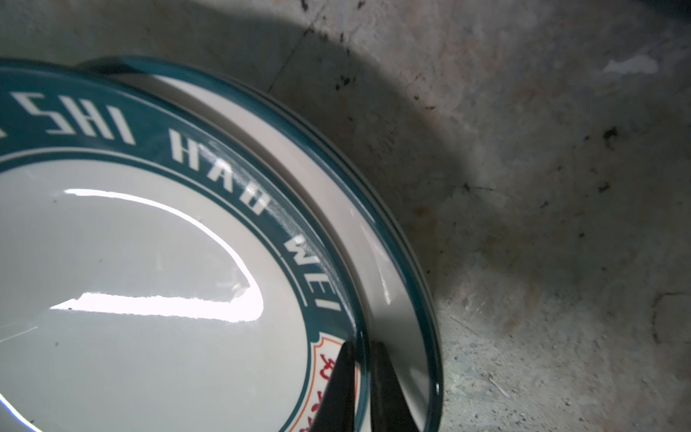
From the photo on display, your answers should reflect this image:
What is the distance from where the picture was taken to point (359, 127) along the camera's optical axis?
8.9 cm

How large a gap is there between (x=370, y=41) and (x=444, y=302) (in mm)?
94

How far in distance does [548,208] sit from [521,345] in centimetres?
5.4

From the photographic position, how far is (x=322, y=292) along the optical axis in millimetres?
90

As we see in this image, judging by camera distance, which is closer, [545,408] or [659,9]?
[659,9]

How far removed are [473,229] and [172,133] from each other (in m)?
0.10

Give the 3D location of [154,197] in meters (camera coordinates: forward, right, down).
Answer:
(0.094, -0.067, -0.006)

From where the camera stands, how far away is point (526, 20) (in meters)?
0.07

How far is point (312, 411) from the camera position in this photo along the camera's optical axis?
114 mm

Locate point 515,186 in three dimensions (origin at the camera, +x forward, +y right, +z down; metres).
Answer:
(0.079, 0.056, -0.009)

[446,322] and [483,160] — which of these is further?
[446,322]

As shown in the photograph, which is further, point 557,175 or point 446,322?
point 446,322

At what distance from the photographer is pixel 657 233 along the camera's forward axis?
0.07 metres

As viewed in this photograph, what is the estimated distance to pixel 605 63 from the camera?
0.06m

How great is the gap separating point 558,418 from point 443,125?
12.4 centimetres

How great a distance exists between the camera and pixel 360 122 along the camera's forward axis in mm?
88

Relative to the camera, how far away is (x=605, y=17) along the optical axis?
60 millimetres

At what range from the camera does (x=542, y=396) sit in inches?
3.99

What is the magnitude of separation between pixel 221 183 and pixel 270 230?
2.0 cm

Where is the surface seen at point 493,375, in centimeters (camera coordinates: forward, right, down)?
(10.6, 6.4, 6.4)

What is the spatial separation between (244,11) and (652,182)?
13.8cm
